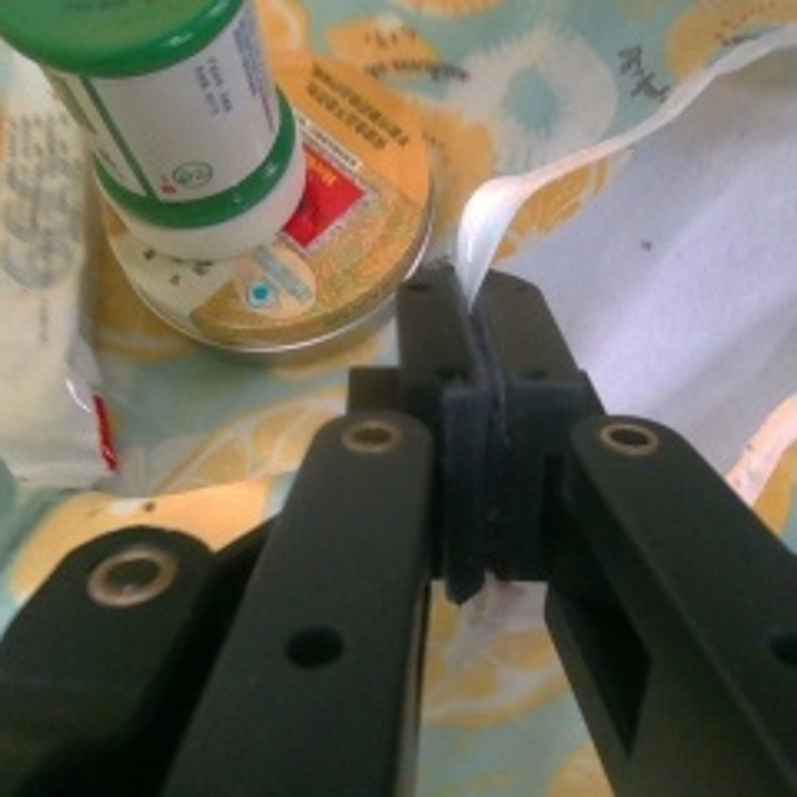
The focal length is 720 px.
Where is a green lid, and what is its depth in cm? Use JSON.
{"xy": [91, 38], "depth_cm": 9.8}
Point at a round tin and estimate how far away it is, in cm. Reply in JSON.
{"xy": [277, 300], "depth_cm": 14.5}
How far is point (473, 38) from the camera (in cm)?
19.3
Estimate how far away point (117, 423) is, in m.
0.159
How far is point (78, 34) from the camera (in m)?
0.098
